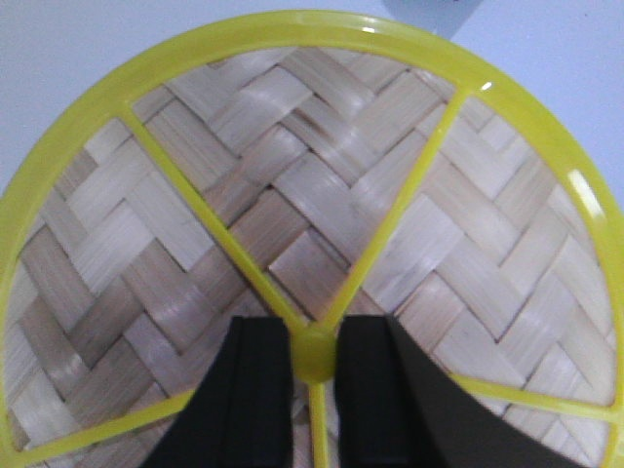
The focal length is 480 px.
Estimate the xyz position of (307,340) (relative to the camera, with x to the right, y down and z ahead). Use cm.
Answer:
(0.0, 2.9, 11.8)

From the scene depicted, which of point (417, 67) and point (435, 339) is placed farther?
point (417, 67)

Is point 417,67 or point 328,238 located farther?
point 417,67

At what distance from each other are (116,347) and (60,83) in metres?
0.272

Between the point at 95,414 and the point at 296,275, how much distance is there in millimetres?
66

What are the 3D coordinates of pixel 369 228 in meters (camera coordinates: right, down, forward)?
(0.017, 0.002, 0.138)

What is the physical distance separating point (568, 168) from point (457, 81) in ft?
0.148

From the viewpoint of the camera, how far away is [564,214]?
0.152 metres

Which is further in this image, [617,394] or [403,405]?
[617,394]

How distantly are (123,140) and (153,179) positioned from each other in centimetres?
1.7

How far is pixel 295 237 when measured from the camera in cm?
13.6

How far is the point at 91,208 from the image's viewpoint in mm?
144

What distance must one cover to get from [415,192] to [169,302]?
7.8 centimetres

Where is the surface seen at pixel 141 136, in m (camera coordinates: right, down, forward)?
(-0.051, -0.026, 0.147)

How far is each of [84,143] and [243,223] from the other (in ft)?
0.190

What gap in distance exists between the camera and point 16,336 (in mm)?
143

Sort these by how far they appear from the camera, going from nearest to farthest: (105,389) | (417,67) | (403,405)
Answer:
(403,405)
(105,389)
(417,67)

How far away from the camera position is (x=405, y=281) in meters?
0.136

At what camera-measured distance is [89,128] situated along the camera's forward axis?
0.150 m

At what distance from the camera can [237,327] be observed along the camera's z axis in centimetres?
10.4

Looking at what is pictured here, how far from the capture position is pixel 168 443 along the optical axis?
74mm

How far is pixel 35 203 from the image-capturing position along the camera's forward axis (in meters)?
0.147

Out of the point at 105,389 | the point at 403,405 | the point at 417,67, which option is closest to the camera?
the point at 403,405
